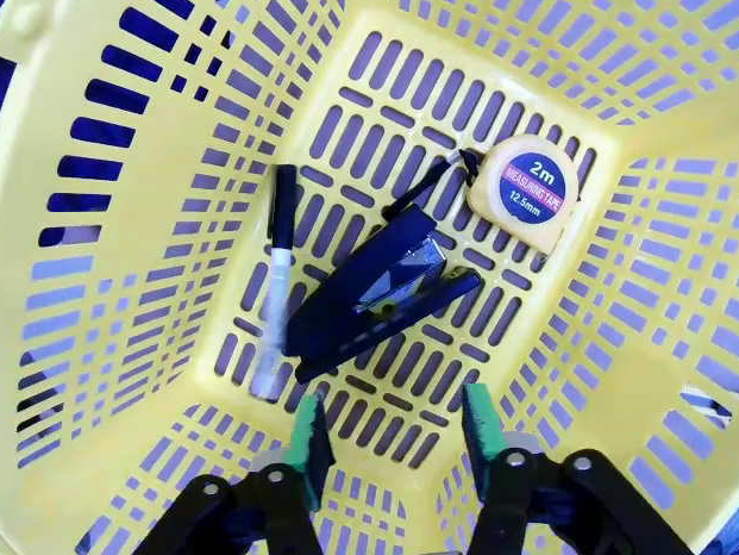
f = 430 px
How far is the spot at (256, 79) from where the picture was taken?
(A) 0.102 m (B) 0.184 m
B
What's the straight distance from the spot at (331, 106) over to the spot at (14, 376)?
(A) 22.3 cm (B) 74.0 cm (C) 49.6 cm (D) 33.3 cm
A
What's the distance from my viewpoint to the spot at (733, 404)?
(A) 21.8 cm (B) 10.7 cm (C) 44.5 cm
B
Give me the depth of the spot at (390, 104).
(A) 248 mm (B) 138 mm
A
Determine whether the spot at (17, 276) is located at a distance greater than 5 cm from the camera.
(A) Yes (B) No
A
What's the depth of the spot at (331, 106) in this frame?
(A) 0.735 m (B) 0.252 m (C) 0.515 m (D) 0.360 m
B
